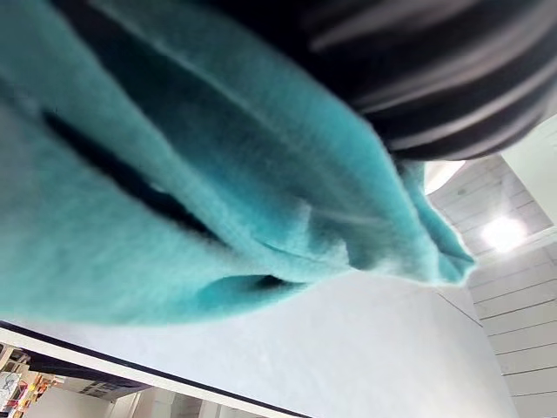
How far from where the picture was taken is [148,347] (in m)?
0.38

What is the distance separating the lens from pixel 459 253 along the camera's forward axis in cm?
7.0

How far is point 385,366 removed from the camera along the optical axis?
706 mm

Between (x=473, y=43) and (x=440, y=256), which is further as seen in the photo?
(x=440, y=256)

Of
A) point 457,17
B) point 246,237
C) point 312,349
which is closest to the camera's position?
point 457,17

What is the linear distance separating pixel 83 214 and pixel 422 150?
7.8 cm

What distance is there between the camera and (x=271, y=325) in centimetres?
53.0

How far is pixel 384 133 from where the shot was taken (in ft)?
0.21

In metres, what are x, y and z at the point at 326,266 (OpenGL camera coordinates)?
(0.011, -0.013, -0.073)

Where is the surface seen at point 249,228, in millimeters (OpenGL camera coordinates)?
(-9, -3, -64)

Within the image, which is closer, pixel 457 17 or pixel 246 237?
pixel 457 17

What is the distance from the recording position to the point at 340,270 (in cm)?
7.6

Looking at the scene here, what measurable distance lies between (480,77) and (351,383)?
689 millimetres

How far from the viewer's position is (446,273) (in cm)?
6.9

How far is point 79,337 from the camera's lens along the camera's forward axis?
0.34 meters

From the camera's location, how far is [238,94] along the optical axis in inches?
2.07

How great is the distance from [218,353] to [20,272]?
449 millimetres

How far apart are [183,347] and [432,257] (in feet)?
1.42

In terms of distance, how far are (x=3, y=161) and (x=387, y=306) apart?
92.1cm

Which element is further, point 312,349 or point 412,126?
point 312,349

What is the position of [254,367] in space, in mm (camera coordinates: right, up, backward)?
(-54, -262, -464)

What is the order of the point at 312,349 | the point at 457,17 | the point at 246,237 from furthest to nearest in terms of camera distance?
the point at 312,349 > the point at 246,237 > the point at 457,17

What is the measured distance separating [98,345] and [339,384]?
474 mm
